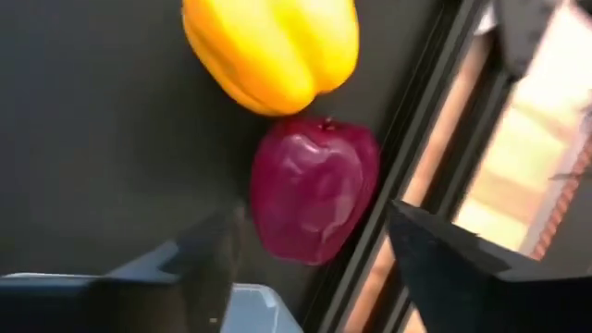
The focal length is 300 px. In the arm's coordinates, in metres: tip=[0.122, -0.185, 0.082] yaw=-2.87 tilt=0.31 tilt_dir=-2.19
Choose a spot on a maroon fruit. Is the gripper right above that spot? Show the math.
Maroon fruit: at (314, 190)
Spot straight below the gripper: (296, 192)
Offset right in the picture ≈ 0.009 m
Offset up in the picture ≈ 0.002 m
Picture right, in the arm's axes = (cos(yaw), sin(yaw)) = (cos(-2.87), sin(-2.87)) = (-0.963, -0.268)
Picture up, in the arm's axes = (-sin(yaw), cos(yaw)) = (0.268, -0.963)
Move = offset right × picture right + offset up × picture up = 0.009 × (-0.963, -0.268) + 0.002 × (0.268, -0.963) = (-0.008, -0.004) m
New position = tip + move = (0.122, -0.185) + (-0.008, -0.004) = (0.114, -0.189) m
Length of the move = √((-0.008)² + (-0.004)²) = 0.009 m
Lined up (within 0.02 m)? 0.009 < 0.02, so yes
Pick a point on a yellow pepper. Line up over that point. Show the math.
Yellow pepper: at (273, 46)
Spot straight below the gripper: (296, 192)
Offset right in the picture ≈ -0.013 m
Offset up in the picture ≈ 0.066 m
Picture right, in the arm's axes = (cos(yaw), sin(yaw)) = (cos(-2.87), sin(-2.87)) = (-0.963, -0.268)
Picture up, in the arm's axes = (-sin(yaw), cos(yaw)) = (0.268, -0.963)
Move = offset right × picture right + offset up × picture up = -0.013 × (-0.963, -0.268) + 0.066 × (0.268, -0.963) = (0.030, -0.060) m
New position = tip + move = (0.122, -0.185) + (0.030, -0.060) = (0.152, -0.245) m
Length of the move = √(0.030² + (-0.060)²) = 0.067 m
Lined up to begin with (within 0.02 m)? 0.067 ≥ 0.02, so no
